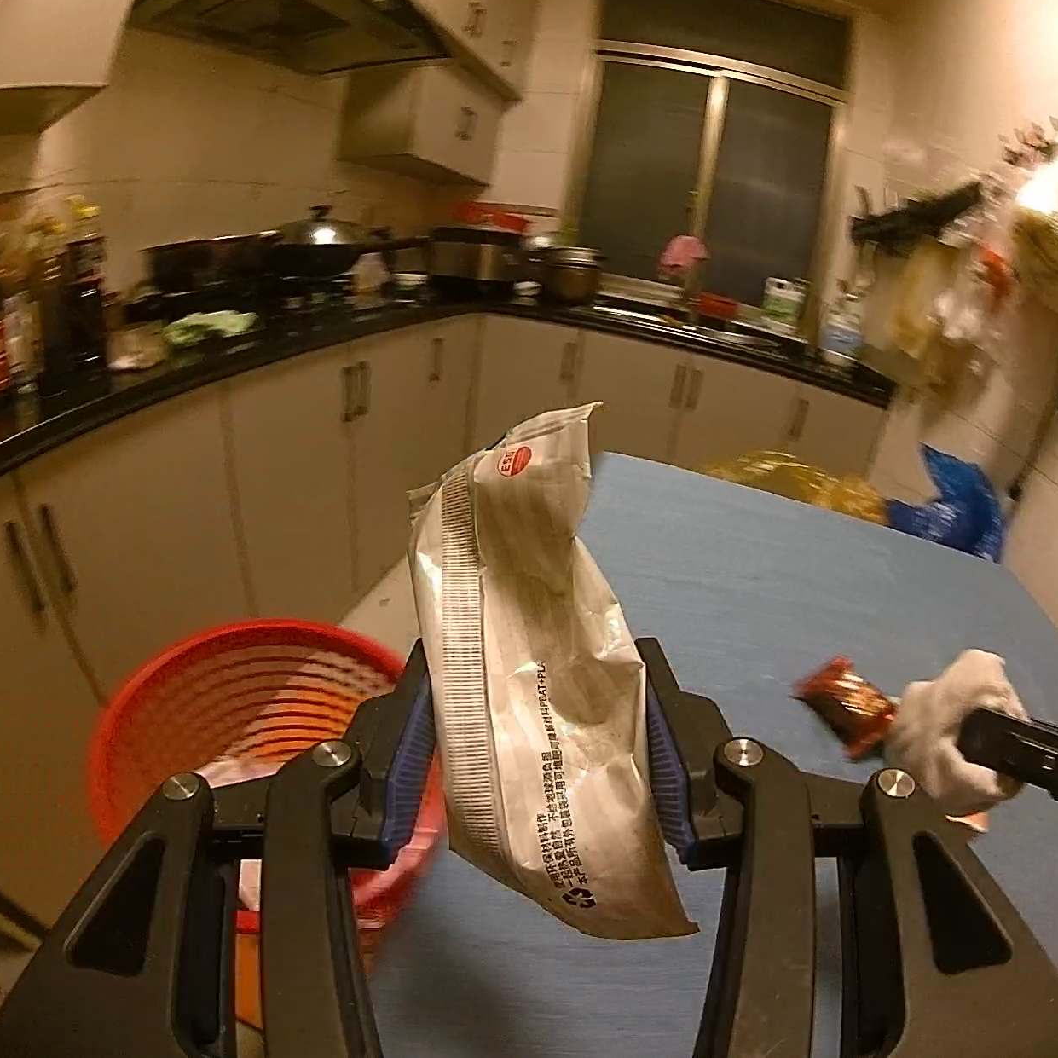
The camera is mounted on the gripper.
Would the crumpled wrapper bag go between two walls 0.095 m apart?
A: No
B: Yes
B
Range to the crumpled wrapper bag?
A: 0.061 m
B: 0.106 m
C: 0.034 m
B
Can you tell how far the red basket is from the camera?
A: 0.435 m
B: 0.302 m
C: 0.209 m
B
